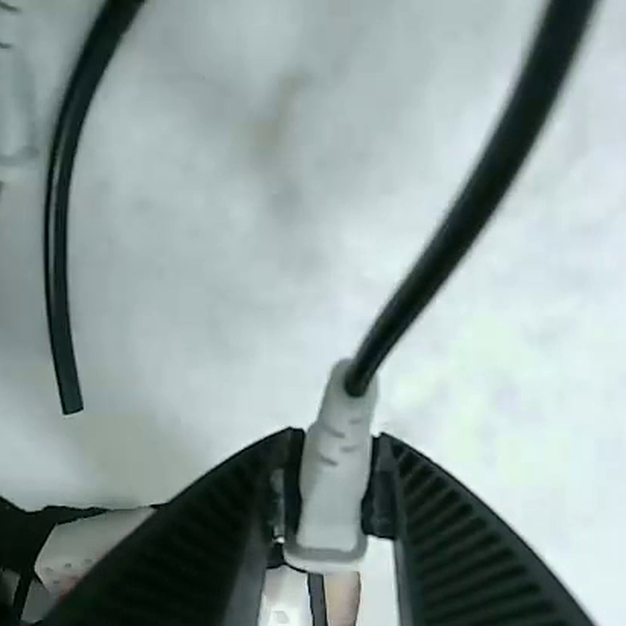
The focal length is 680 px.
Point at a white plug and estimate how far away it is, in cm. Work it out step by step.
Location: (328, 543)
Edges: (302, 460), (369, 473)
Size in the image = √((369 - 302)² + (473 - 460)²) = 68 px
Physical size ≈ 1.3 cm
Depth = focal length · physical size / size in the image = 680 · 1.3 / 68 = 13.0 cm
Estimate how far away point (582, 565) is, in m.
0.212
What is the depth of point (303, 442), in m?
0.131
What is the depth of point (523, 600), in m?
0.091
